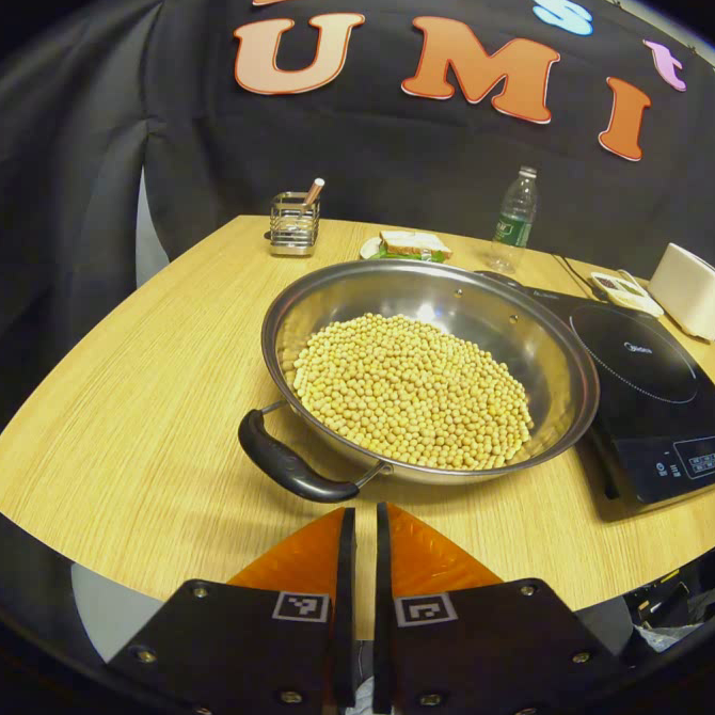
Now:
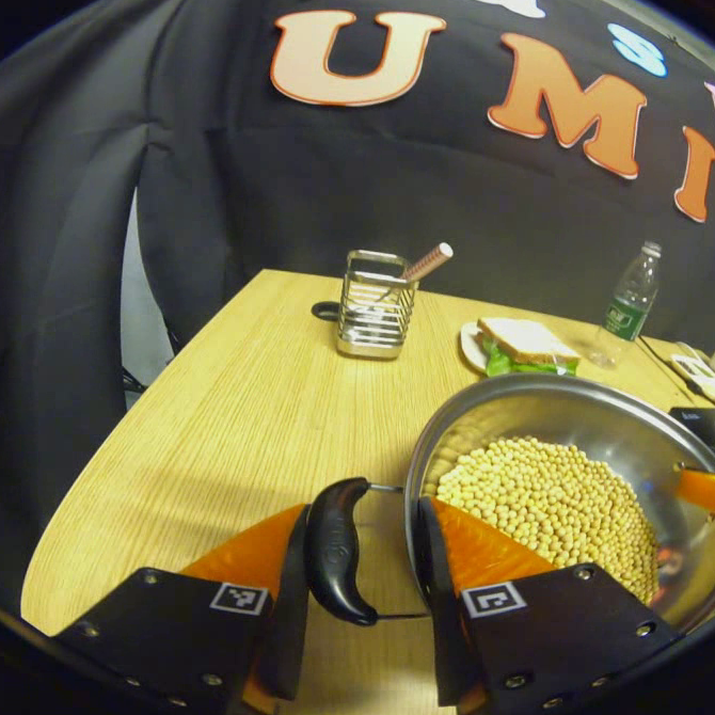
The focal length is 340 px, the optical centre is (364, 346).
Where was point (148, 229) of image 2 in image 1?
[155, 196]
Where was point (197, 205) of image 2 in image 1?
[191, 175]
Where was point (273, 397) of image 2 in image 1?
[221, 279]
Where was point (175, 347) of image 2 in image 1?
hidden
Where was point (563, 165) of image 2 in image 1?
[474, 118]
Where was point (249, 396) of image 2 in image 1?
[207, 279]
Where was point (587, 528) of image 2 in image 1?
[385, 340]
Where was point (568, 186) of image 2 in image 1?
[481, 134]
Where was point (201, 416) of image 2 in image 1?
[178, 289]
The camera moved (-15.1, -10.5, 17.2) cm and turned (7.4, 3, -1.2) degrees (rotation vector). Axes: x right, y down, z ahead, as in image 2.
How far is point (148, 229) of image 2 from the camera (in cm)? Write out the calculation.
In image 1: (155, 196)
Lens distortion: too large to triangulate
Depth ≈ 50.6 cm
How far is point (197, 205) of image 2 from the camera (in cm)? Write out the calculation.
In image 1: (191, 175)
Lens distortion: too large to triangulate
Depth ≈ 58.1 cm
